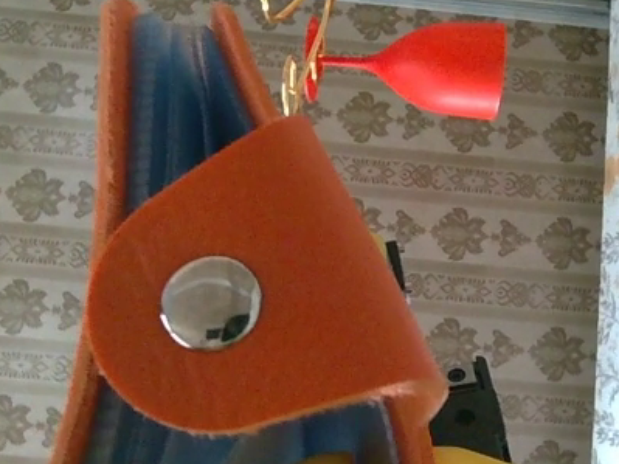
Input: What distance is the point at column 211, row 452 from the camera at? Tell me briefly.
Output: Looks like 0.086 m.
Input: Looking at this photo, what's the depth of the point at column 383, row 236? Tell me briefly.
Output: Around 0.772 m.
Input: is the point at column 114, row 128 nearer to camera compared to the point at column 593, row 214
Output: yes
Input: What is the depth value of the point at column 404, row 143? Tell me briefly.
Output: Roughly 0.784 m.
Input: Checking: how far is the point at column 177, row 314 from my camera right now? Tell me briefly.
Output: I'd estimate 0.068 m.
